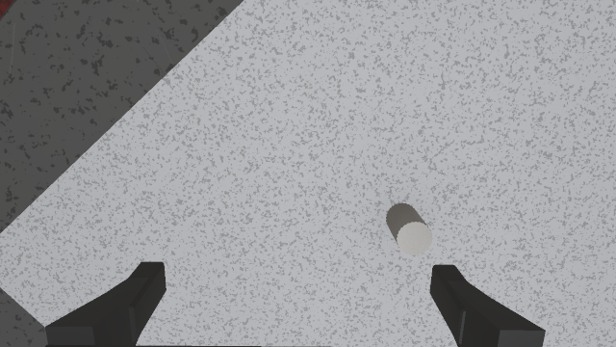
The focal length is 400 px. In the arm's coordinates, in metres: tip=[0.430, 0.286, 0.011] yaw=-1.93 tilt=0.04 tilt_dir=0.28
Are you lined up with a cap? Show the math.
Cap: pixel (408, 228)
Spot straight below the gripper: (303, 214)
Gap right in the image: about 0.049 m
Gap up in the image: about 0.004 m
Image right, in the arm's axes = (cos(yaw), sin(yaw)) = (cos(-1.93), sin(-1.93)) = (-0.352, -0.936)
Image up, in the arm's axes = (-sin(yaw), cos(yaw)) = (0.936, -0.352)
Move = gap right * image right + gap up * image up = 0.049 * (-0.352, -0.936) + 0.004 * (0.936, -0.352) = (-0.014, -0.047) m
Goal = tip + move = (0.430, 0.286) + (-0.014, -0.047) = (0.416, 0.239) m
Length of the move = sqrt((-0.014)^2 + (-0.047)^2) = 0.049 m
Lined up (within 0.02 m)? 0.049 >= 0.02, so no
